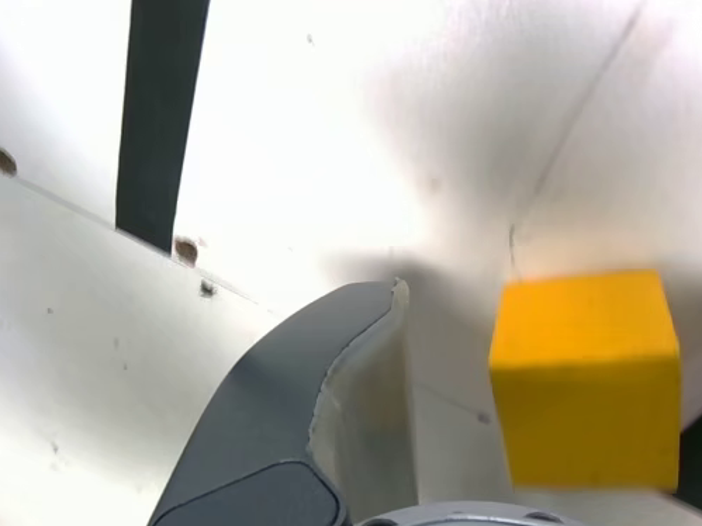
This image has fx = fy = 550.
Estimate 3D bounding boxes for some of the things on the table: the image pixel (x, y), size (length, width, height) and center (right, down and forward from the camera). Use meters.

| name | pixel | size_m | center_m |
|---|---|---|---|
| yellow cube | [584, 371] | [0.039, 0.037, 0.043] | [0.059, 0.027, 0.133] |

